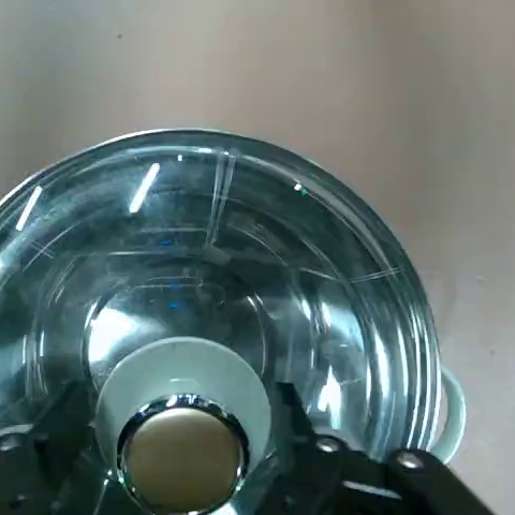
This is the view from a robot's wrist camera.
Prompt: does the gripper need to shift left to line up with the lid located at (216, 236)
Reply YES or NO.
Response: NO

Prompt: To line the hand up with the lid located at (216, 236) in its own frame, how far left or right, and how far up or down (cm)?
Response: right 1.3 cm, up 5.7 cm

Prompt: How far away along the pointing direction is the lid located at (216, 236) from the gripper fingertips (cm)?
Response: 5.8 cm

